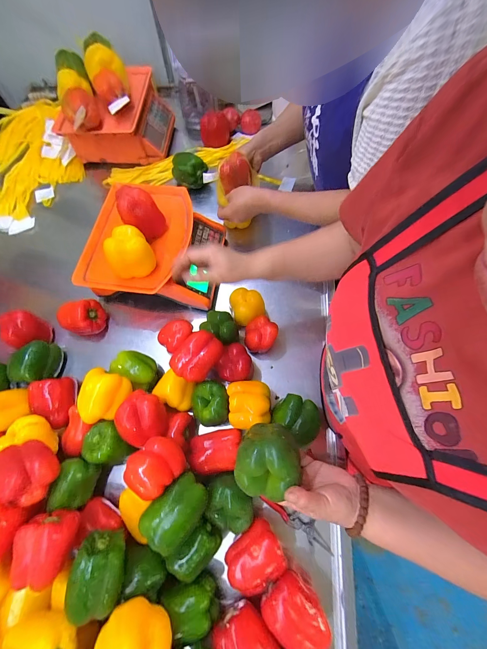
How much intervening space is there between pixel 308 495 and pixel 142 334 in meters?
0.500

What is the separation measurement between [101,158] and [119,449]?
0.857m

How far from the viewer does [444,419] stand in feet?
0.699

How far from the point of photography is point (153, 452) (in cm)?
40.8

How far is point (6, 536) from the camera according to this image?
0.367 metres

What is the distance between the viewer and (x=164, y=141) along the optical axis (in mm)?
842

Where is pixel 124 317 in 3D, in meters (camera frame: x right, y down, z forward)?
(-0.323, -0.018, 0.711)

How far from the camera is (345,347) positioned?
0.306 metres

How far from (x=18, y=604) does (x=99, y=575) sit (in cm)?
15.4

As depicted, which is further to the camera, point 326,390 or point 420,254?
point 326,390

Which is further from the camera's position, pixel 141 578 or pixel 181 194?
pixel 181 194

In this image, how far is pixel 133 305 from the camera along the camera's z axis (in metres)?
0.708

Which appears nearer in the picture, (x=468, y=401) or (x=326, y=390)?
(x=468, y=401)

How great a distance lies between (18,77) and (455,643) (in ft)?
9.290

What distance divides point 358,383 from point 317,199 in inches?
15.89

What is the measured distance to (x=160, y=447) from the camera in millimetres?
421

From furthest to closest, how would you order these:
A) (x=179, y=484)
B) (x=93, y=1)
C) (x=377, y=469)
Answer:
(x=93, y=1) → (x=179, y=484) → (x=377, y=469)

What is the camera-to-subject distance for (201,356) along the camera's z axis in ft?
1.549

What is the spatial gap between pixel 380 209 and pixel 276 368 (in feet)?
1.266

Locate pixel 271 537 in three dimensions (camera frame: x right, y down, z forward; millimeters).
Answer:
(45, 344, 422)

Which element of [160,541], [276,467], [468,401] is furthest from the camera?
[160,541]

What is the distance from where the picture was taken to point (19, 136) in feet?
2.872

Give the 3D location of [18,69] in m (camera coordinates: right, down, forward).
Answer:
(-0.882, -1.003, 1.027)
